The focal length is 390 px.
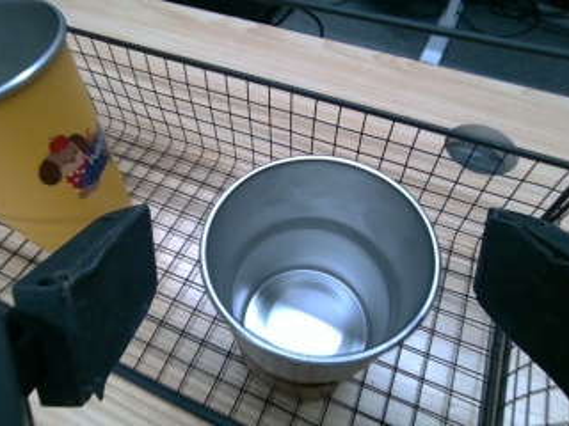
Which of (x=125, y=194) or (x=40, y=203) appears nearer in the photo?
(x=40, y=203)

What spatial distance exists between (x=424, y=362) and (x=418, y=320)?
9.4 cm

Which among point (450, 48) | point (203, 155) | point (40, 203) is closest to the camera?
point (40, 203)

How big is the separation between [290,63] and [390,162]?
137 mm

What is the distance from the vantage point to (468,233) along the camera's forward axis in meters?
0.224

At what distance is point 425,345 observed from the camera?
7.59 inches

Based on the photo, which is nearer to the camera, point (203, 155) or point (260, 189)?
point (260, 189)

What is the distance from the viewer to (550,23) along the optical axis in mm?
1523

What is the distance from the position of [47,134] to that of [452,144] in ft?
0.813

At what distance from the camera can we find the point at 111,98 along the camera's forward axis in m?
0.306

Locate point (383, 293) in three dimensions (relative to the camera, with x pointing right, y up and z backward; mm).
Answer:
(45, -37, -175)

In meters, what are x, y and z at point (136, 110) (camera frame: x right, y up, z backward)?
(-0.115, 0.079, -0.297)

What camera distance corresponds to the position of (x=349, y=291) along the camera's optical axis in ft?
0.666

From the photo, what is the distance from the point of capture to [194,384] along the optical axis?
183mm

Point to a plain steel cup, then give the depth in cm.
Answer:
(320,267), 20.5 cm

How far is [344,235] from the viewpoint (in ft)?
0.590

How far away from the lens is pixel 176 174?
259mm

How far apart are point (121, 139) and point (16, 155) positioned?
0.434 feet
